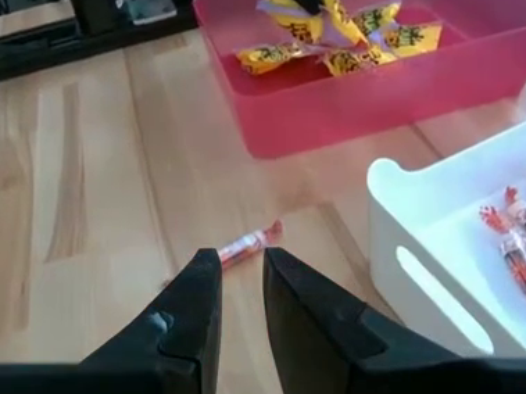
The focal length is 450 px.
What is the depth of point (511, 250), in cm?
25.8
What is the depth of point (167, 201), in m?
0.345
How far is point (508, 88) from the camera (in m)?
0.353
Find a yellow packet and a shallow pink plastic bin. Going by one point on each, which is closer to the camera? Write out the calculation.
Yellow packet: pixel (412, 39), depth ≈ 41.3 cm
Shallow pink plastic bin: pixel (301, 108), depth ≈ 32.3 cm
Compare the depths: 32.3 < 41.3
Closer: shallow pink plastic bin
